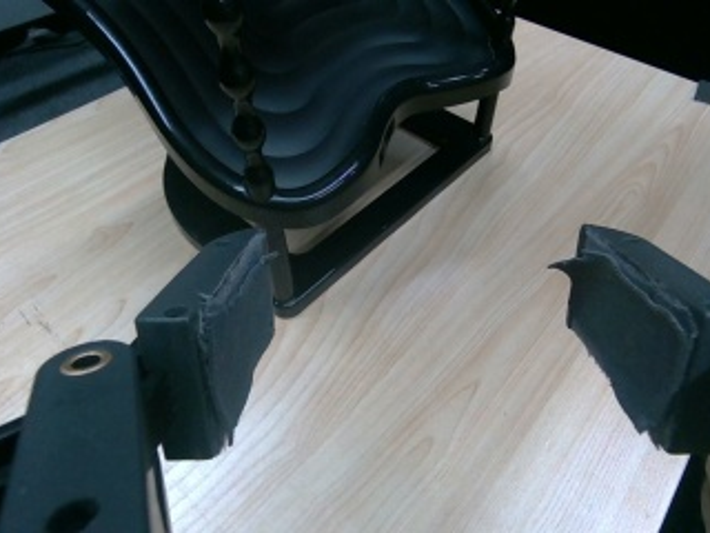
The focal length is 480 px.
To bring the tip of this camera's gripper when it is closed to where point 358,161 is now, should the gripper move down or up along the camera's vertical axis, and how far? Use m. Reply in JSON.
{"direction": "up", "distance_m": 0.064}

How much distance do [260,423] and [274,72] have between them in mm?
216

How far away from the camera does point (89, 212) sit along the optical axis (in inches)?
15.96

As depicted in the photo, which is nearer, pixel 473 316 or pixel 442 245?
pixel 473 316

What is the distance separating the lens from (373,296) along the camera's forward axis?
0.351m

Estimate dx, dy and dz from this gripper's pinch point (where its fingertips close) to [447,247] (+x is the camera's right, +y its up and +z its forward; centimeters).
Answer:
(5.6, 1.7, 26.8)

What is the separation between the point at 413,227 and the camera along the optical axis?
0.392 metres

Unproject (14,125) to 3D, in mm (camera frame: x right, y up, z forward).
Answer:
(-1127, 468, 1672)

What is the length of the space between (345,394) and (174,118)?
18.8 centimetres

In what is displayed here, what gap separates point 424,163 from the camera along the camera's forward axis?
0.427m

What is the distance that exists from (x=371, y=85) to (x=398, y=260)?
0.422 ft

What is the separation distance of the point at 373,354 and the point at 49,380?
26.3 cm

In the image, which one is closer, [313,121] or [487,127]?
[313,121]

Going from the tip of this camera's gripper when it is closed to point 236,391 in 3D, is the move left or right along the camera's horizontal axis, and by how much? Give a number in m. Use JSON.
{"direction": "left", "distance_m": 0.038}

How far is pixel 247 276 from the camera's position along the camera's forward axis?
93mm

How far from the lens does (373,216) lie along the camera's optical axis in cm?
38.8

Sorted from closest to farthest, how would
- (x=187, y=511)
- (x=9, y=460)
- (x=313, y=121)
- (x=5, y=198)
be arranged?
(x=9, y=460), (x=187, y=511), (x=313, y=121), (x=5, y=198)

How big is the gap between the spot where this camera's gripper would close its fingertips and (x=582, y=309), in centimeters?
3.3

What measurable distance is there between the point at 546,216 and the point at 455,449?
0.708 ft

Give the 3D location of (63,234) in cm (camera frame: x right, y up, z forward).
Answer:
(-22.7, 2.5, 39.1)

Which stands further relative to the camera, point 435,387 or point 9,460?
point 435,387

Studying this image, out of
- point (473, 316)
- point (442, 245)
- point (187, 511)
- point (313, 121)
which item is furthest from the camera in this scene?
point (442, 245)

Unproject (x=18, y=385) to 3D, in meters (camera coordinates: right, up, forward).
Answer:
(-0.210, -0.075, 0.315)

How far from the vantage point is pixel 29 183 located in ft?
1.400

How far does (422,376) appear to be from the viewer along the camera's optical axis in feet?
1.022

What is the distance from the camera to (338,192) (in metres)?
0.274

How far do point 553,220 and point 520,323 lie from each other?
0.365 feet
